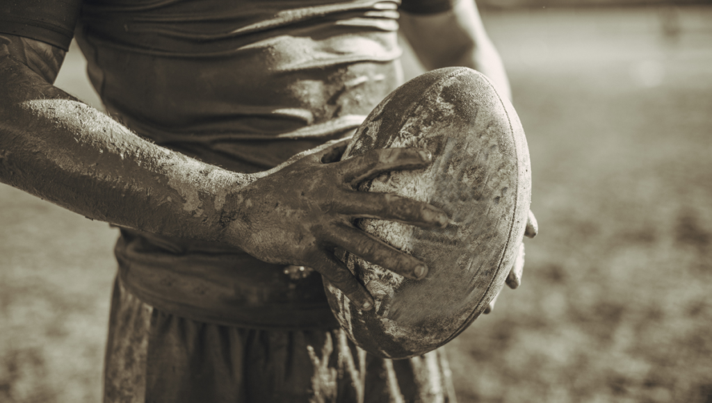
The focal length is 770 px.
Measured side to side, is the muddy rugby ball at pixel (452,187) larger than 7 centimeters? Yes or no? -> Yes
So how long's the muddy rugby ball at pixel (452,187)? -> Approximately 28.0 centimeters
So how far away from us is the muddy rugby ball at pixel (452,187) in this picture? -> Approximately 71.2 centimeters
